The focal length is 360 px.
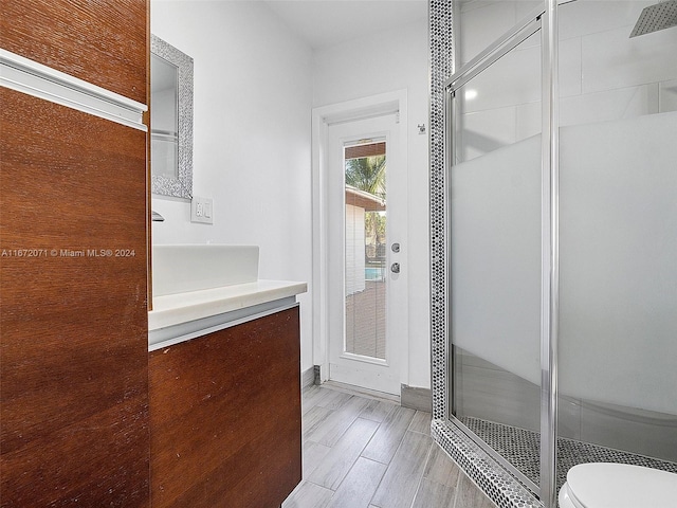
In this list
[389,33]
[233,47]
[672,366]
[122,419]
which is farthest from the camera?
[389,33]

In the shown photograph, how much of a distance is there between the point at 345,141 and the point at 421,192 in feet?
2.45

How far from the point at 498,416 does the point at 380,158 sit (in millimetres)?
1780

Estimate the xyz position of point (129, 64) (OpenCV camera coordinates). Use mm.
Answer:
(-439, -399, 750)

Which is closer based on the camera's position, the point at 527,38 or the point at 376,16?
the point at 527,38

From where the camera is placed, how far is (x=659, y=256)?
4.17 feet

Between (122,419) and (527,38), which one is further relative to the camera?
(527,38)

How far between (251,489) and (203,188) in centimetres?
131

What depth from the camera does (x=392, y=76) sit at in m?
2.41

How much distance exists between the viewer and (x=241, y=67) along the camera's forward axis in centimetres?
203

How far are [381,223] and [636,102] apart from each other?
1482 millimetres

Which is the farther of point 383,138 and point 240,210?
point 383,138

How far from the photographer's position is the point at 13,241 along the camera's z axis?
1.84 feet

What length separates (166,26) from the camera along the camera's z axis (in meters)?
1.57

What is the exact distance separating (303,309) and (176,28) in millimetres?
1776

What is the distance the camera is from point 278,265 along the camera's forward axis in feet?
7.73

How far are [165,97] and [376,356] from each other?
2047 mm

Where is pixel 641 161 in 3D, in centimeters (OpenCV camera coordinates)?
(110, -34, 129)

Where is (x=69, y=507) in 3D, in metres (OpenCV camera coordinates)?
(-0.48, 0.46, 0.64)

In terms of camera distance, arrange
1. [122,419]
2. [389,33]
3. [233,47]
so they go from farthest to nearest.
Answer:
[389,33] > [233,47] > [122,419]

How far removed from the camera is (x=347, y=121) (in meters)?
2.66

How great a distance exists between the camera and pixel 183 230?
167 cm

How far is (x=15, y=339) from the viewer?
1.84ft
